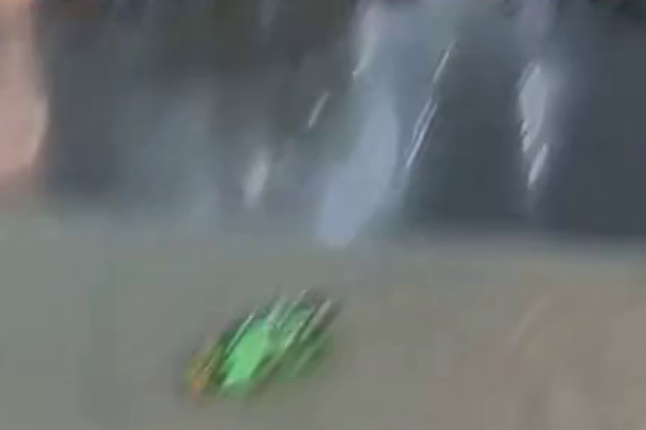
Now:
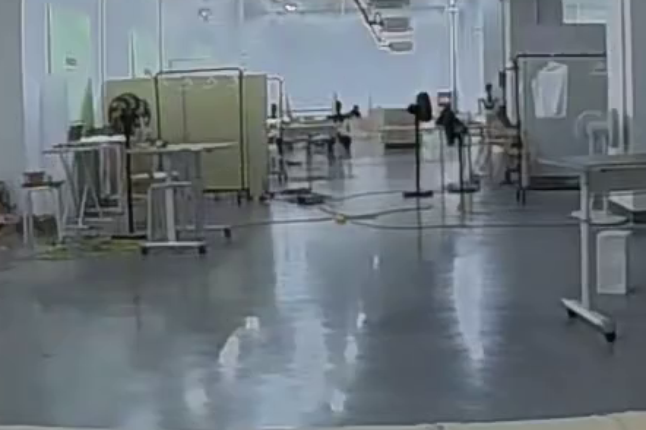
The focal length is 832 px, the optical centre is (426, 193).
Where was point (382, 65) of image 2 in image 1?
out of view
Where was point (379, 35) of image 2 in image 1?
out of view
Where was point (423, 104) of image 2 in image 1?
out of view
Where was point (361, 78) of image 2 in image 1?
out of view
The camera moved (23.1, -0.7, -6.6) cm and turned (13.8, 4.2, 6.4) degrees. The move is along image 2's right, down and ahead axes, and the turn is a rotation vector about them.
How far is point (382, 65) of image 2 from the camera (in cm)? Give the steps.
In image 1: out of view, so can't triangulate
Depth by eye ≈ 755.9 cm
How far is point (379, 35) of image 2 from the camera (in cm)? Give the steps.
In image 1: out of view, so can't triangulate
Depth by eye ≈ 748.2 cm
